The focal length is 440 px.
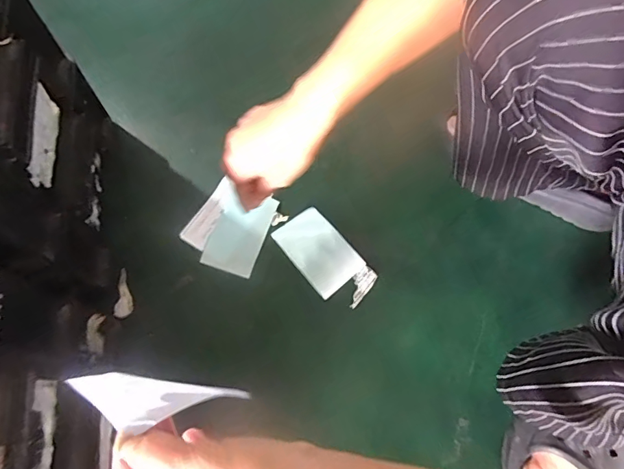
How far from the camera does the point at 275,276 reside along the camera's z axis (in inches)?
20.31

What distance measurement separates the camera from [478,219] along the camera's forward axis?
54.6 cm

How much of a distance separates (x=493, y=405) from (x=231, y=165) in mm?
371

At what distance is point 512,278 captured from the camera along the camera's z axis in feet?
1.736

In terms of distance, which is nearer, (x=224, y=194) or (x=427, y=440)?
(x=427, y=440)

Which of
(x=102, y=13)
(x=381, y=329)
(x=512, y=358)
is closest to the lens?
(x=512, y=358)

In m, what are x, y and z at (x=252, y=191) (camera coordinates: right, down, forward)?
(-0.056, -0.040, 0.412)

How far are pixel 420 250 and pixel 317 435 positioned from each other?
24.0 cm

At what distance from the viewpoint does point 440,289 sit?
52.4cm

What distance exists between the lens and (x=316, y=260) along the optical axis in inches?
20.48

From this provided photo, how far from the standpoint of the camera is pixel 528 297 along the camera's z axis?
52.0 cm

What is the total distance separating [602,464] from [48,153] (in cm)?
59.0

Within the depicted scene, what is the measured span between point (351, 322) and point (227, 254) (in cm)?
16.6

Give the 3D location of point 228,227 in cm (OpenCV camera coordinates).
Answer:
(-10.2, -0.8, 53.9)

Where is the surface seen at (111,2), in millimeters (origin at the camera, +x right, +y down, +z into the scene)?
(-306, -354, 676)

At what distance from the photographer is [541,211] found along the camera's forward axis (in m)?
0.551

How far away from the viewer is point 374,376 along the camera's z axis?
47.9 centimetres

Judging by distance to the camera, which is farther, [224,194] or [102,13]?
[102,13]

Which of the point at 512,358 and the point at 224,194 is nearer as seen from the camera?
the point at 512,358

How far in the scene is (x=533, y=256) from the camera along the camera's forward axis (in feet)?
1.763

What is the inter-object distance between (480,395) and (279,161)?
33.5 centimetres

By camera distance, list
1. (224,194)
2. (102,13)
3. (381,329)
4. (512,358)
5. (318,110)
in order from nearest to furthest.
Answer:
(318,110) < (512,358) < (381,329) < (224,194) < (102,13)

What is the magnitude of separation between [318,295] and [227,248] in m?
0.123
